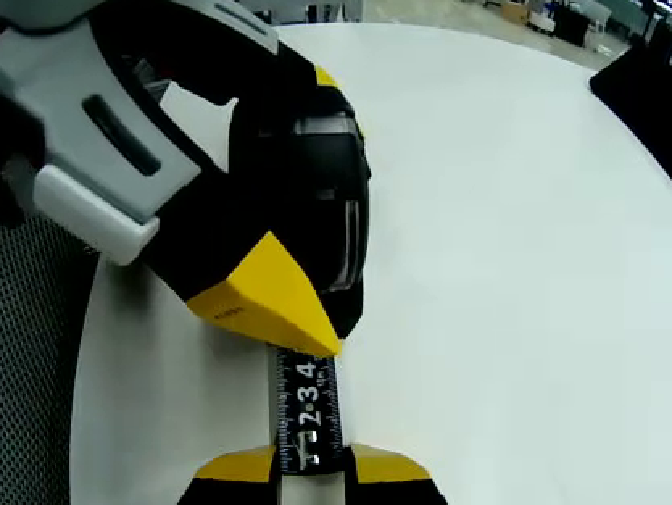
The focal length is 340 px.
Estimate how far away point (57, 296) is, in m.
0.16
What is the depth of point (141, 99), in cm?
7.1
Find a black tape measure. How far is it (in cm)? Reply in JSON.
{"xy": [310, 438], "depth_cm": 11.5}
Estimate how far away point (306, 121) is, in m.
0.10
